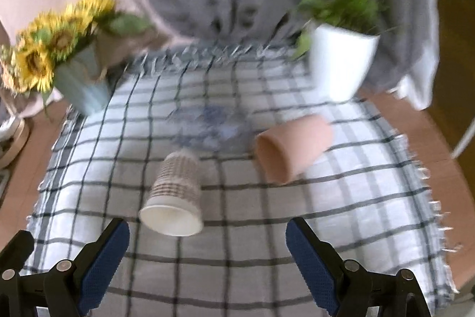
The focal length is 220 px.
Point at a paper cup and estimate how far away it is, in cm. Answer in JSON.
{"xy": [171, 210], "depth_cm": 23.1}
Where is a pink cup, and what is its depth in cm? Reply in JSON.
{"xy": [288, 147], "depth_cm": 24.7}
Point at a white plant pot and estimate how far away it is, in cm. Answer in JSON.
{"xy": [340, 56], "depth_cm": 30.0}
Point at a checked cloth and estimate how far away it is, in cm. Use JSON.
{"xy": [221, 301], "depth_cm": 21.4}
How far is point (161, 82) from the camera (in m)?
0.505
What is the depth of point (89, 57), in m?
0.375
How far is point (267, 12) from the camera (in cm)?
38.6
